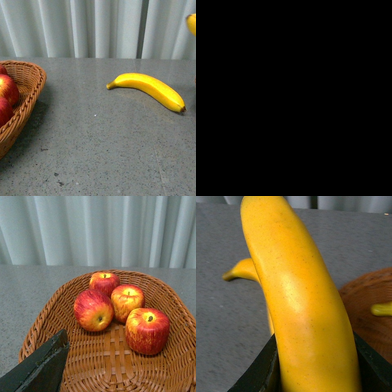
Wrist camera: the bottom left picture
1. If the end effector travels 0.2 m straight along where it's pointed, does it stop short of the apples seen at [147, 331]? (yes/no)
No.
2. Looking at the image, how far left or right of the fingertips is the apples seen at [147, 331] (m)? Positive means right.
+0.032
